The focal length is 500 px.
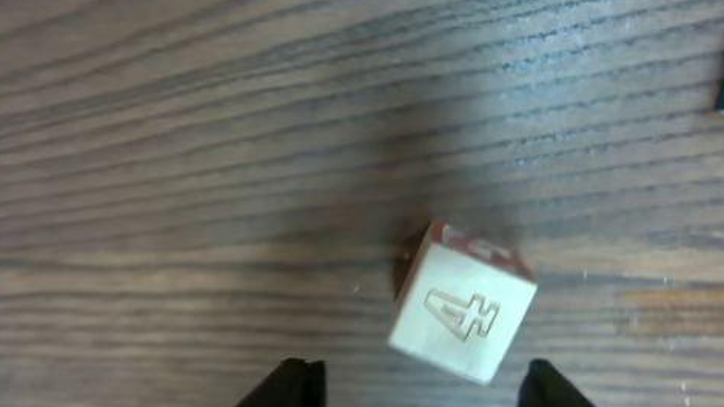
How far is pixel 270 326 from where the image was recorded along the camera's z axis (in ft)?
0.540

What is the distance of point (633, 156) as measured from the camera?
0.460 ft

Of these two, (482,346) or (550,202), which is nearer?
(482,346)

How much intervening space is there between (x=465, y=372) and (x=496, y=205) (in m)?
0.050

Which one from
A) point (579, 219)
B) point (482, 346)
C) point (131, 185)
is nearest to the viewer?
point (482, 346)

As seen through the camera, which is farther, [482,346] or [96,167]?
[96,167]

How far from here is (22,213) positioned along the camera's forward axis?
0.173m

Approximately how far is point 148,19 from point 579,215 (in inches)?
5.64

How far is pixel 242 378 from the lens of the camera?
6.64 inches

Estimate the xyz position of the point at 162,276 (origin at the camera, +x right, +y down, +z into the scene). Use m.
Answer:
(-0.064, 0.024, 0.168)

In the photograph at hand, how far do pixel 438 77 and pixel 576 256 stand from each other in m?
0.068

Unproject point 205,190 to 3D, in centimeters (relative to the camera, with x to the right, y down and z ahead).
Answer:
(-4.9, -0.4, 16.2)

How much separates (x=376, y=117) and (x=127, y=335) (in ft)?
0.362

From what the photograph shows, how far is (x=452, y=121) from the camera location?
0.147 meters

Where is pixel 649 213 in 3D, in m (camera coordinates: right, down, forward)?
(0.085, 0.003, 0.142)

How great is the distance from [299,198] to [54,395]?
113mm

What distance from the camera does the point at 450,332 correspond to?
12.5cm

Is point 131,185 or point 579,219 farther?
point 131,185

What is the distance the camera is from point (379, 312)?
0.158 metres

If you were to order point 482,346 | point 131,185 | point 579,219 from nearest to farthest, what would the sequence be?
point 482,346 → point 579,219 → point 131,185

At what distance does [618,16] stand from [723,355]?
108 millimetres

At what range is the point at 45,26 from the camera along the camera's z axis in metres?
0.164

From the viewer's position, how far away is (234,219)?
16.2 centimetres
